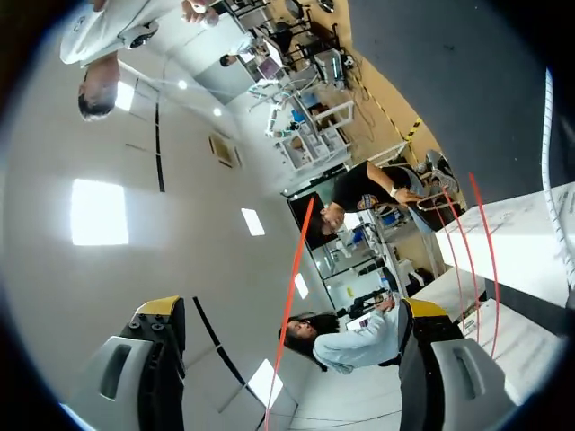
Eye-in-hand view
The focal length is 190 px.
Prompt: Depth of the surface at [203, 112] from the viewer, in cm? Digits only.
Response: 362.4

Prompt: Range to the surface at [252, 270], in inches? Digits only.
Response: 119.9

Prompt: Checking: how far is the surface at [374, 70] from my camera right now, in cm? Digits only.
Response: 129.0

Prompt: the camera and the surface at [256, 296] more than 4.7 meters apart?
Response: no

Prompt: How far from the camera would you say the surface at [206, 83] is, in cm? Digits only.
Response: 390.1

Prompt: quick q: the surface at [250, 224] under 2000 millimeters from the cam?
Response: no

